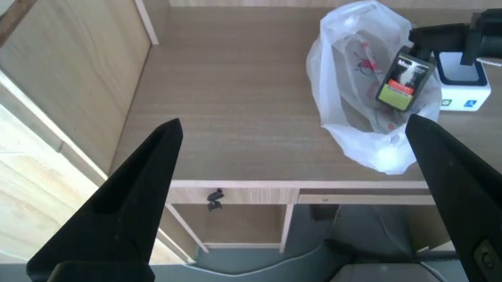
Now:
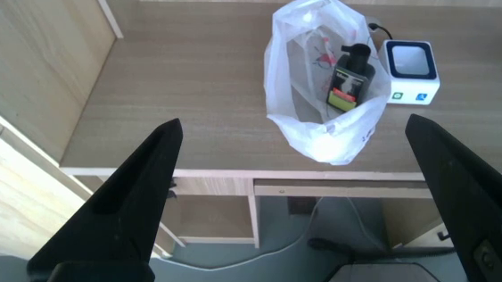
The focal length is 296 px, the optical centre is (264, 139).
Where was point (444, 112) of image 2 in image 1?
[492, 119]
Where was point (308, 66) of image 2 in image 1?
[350, 72]
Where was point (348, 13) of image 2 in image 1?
[393, 18]
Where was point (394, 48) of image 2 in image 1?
[441, 55]
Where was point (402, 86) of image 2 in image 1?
[451, 93]
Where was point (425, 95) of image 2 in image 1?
[475, 101]
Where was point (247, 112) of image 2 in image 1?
[293, 121]
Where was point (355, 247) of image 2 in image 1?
[380, 251]
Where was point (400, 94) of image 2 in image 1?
[449, 100]
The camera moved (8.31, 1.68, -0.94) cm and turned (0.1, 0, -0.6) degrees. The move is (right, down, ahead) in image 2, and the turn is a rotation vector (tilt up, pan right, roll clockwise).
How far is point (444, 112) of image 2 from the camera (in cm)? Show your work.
In image 1: (492, 119)
Lens distortion: small
Without the rotation = (492, 119) rotated by (-0.1, 0, 0.6) degrees = (492, 122)
Shift in x = 492 - 444 = 48 px
Pixels from centre = 492 - 264 = 228 px
Depth = (focal length * move right - pixels from centre * move ahead) / shift = (296 * 8.31 - 228 * (-0.94)) / 48 = (2459.76 - (-214.32)) / 48 = 2674.08 / 48 = 55.7 cm
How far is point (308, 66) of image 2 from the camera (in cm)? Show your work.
In image 1: (350, 72)
Lens distortion: small
Without the rotation = (350, 72) rotated by (-0.1, 0, 0.6) degrees = (351, 73)
Shift in x = 351 - 308 = 43 px
Pixels from centre = 351 - 264 = 87 px
Depth = (focal length * move right - pixels from centre * move ahead) / shift = (296 * 8.31 - 87 * (-0.94)) / 43 = (2459.76 - (-81.78)) / 43 = 2541.54 / 43 = 59.1 cm
